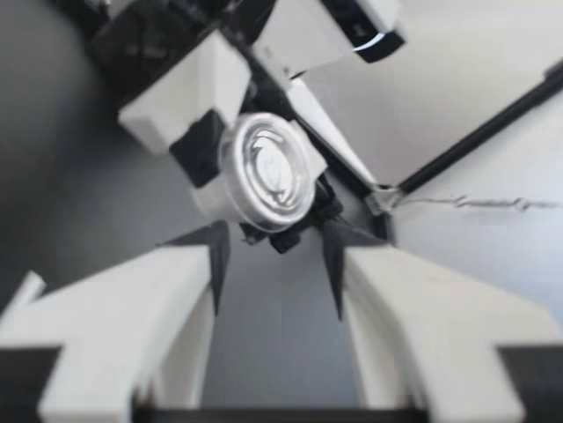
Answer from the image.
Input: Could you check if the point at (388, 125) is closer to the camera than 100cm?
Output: Yes.
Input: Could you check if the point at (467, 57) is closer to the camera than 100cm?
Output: Yes.
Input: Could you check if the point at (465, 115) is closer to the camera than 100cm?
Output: Yes.
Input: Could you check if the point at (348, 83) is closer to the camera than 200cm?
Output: Yes.
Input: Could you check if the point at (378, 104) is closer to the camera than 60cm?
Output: No.
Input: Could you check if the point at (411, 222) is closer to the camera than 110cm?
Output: Yes.
